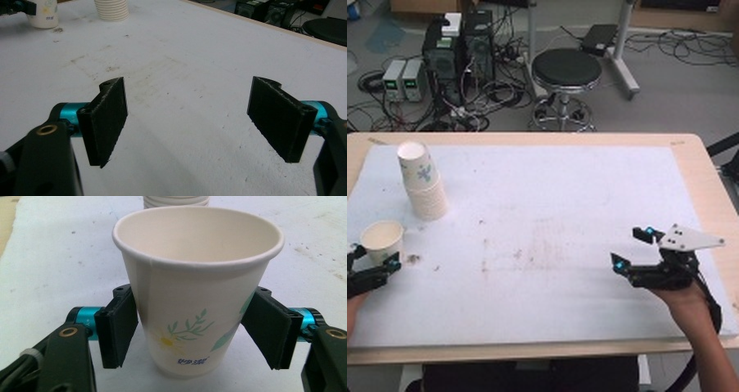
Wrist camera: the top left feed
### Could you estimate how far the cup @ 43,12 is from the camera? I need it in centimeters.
The camera is 36.1 centimeters from the cup @ 43,12.

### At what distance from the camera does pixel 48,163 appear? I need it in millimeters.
It's about 51 millimeters away.

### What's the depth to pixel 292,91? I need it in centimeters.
Close to 24.3 centimeters.

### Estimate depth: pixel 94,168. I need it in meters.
Roughly 0.167 meters from the viewpoint.

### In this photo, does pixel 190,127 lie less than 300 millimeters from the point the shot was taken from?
Yes

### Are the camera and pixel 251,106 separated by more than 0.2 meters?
No

